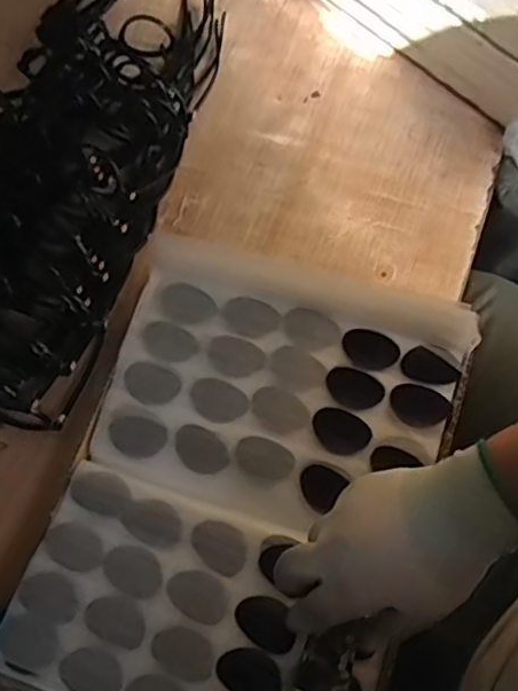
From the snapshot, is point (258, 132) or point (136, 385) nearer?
point (136, 385)

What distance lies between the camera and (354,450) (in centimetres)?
51.6

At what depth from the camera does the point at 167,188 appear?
2.251 feet

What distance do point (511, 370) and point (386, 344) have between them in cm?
11.3

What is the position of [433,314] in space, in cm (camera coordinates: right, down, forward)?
(14.5, -2.0, 54.3)

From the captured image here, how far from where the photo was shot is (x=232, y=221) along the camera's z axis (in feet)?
2.208

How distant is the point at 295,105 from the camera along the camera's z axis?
735mm

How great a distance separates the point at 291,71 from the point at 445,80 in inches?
6.44

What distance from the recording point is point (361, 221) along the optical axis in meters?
0.660

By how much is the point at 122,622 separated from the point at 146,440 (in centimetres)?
14.6

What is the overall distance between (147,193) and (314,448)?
319 mm

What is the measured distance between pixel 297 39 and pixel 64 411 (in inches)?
19.09

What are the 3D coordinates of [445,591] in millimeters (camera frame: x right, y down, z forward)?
(108, 145, 354)

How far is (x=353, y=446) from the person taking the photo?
0.518 meters

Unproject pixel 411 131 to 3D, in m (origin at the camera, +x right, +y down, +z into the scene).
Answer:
(0.160, -0.213, 0.712)

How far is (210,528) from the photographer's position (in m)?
0.496

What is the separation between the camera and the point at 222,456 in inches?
20.67

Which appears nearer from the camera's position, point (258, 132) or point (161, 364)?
point (161, 364)

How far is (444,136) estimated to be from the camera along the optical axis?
705mm

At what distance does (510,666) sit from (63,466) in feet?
1.254
